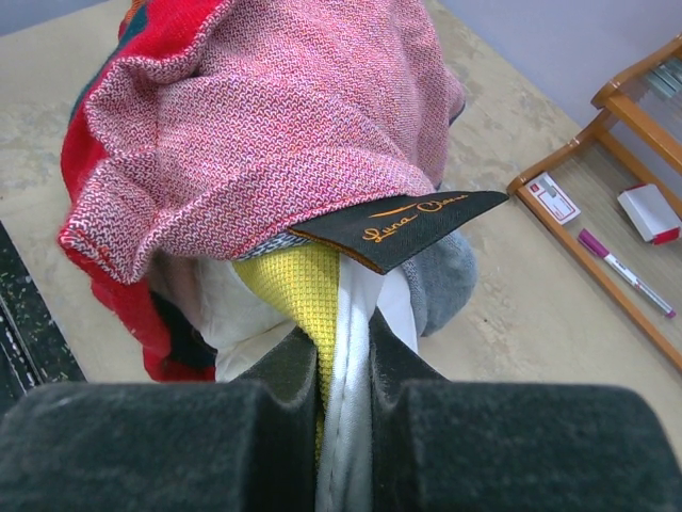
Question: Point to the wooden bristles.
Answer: Not in frame.

Question: Does the pink pen lie beyond 90cm of the camera? Answer yes or no.
Answer: No.

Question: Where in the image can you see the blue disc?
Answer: No blue disc visible.

